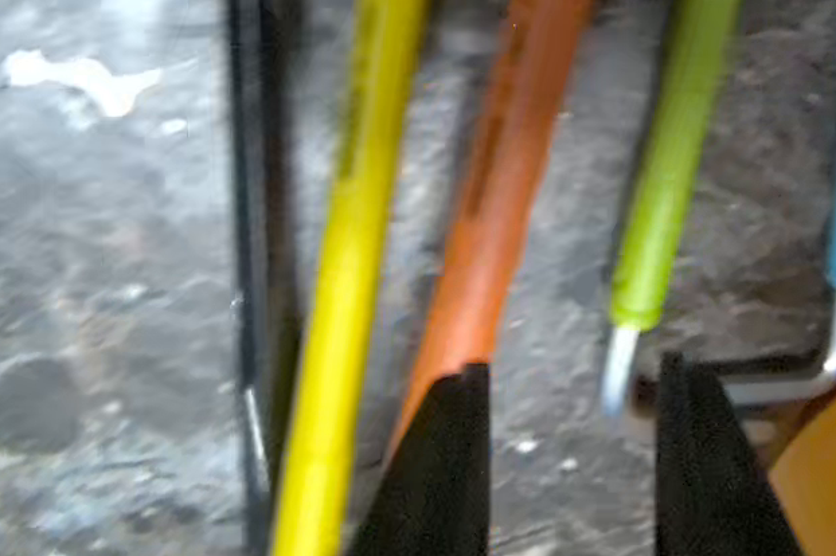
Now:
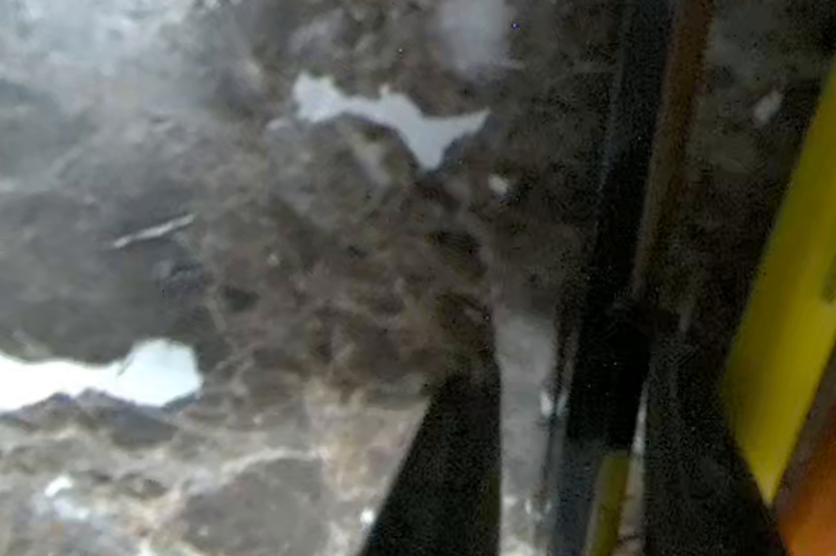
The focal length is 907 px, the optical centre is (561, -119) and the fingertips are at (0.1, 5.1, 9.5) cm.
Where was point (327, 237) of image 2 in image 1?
[48, 174]
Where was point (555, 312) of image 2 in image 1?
[232, 226]
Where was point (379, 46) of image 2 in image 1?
[67, 26]
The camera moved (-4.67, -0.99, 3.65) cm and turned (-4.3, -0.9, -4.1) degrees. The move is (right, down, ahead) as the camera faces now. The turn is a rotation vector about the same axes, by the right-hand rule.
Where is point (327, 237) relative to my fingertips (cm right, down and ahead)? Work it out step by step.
Match in image 1: (48, 174)
Lens distortion: small
With the camera's turn undone = (48, 174) rotated by (4.3, 0.9, 4.1) degrees = (60, 63)
Disparity in x = 60 - 327 = -267 px
Pixels from centre = 60 - 561 = -501 px
Depth = (focal length * move right - pixels from centre * move ahead) / disparity = (907 * (-4.67) - (-501) * 3.65) / (-267) = (-4235.69 - (-1828.65)) / (-267) = -2407.04 / (-267) = 9.0 cm
Right of the camera ~ -2.3 cm
Down from the camera ~ 3.3 cm
Offset = (right, down, depth) - fingertips = (-2.3, 3.3, 9.0) - (0.1, 5.1, 9.5) = (-2.4, -1.8, -0.5) cm
Between the fingers? maybe
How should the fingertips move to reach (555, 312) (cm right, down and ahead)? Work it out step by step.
Match in image 1: (232, 226)
Lens distortion: small
With the camera's turn undone = (232, 226) rotated by (4.3, 0.9, 4.1) degrees = (235, 126)
Disparity in x = 235 - 555 = -320 px
Pixels from centre = 235 - 561 = -326 px
Depth = (focal length * move right - pixels from centre * move ahead) / disparity = (907 * (-4.67) - (-326) * 3.65) / (-320) = (-4235.69 - (-1189.9)) / (-320) = -3045.79 / (-320) = 9.5 cm
Right of the camera ~ -0.1 cm
Down from the camera ~ 4.2 cm
Offset = (right, down, depth) - fingertips = (-0.1, 4.2, 9.5) - (0.1, 5.1, 9.5) = (-0.2, -0.9, 0.0) cm
Between the fingers? yes
